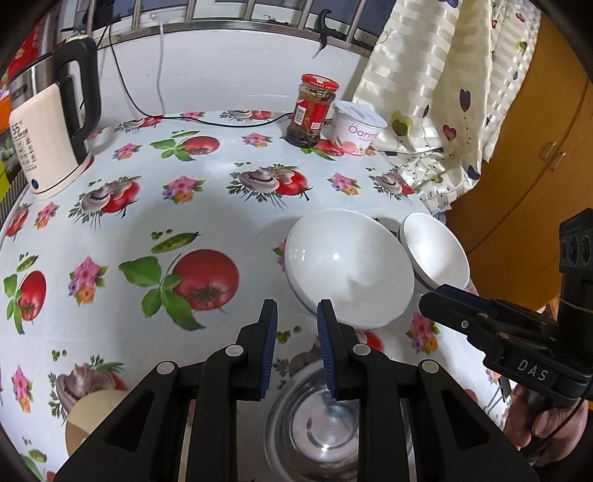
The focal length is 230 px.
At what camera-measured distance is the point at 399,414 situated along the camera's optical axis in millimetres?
46

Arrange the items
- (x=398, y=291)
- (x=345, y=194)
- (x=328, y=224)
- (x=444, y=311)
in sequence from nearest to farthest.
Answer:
(x=444, y=311) → (x=398, y=291) → (x=328, y=224) → (x=345, y=194)

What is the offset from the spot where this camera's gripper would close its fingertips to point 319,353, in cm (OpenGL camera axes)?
(2.3, -6.2, -6.3)

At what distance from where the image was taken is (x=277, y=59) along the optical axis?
43.4 cm

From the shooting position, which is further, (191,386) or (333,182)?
(333,182)

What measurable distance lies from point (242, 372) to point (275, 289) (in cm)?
15.1

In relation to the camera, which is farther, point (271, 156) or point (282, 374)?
point (271, 156)

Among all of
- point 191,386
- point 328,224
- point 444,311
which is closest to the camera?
point 191,386

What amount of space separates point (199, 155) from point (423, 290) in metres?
0.362

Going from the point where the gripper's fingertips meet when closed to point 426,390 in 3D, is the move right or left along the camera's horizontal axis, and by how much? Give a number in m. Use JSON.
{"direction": "right", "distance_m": 0.042}

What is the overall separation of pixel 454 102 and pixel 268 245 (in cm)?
64.4

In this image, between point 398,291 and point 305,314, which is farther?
point 305,314

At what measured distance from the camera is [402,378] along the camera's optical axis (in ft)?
0.216

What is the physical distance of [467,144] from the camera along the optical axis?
0.451m

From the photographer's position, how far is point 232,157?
332mm

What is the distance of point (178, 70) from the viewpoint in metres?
0.375

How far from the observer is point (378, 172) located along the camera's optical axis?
0.414 meters

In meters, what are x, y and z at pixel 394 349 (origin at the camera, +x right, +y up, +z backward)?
(0.106, -0.107, -0.210)

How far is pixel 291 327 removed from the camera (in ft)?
0.665

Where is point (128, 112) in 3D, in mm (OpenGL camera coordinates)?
(-443, 363, -399)

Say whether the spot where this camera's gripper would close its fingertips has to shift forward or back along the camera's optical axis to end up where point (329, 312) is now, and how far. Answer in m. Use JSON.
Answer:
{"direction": "back", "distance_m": 0.024}

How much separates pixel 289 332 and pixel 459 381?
0.235 metres

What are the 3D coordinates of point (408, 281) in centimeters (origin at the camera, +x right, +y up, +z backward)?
(9.6, -2.7, -17.4)

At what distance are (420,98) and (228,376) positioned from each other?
65.2 centimetres

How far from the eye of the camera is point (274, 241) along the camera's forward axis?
255 millimetres

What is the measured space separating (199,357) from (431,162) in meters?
0.698

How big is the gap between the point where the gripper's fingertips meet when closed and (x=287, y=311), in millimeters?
84
